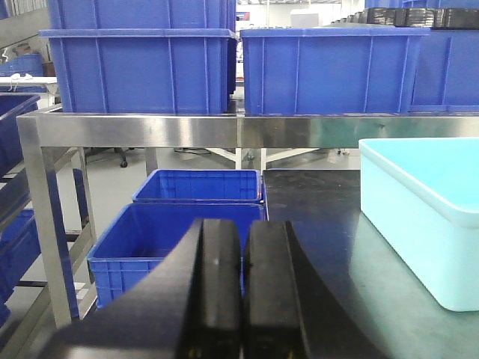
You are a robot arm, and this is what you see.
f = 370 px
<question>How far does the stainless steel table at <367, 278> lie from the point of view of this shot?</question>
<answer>roughly 37.5 cm</answer>
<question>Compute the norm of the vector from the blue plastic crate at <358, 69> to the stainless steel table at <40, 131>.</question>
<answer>roughly 60.8 cm</answer>
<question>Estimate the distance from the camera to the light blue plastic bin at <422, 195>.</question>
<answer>roughly 33.6 cm</answer>
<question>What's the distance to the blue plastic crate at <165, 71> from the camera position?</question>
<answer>roughly 70.2 cm</answer>
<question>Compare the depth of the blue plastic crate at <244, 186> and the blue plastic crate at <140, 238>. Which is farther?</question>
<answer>the blue plastic crate at <244, 186></answer>
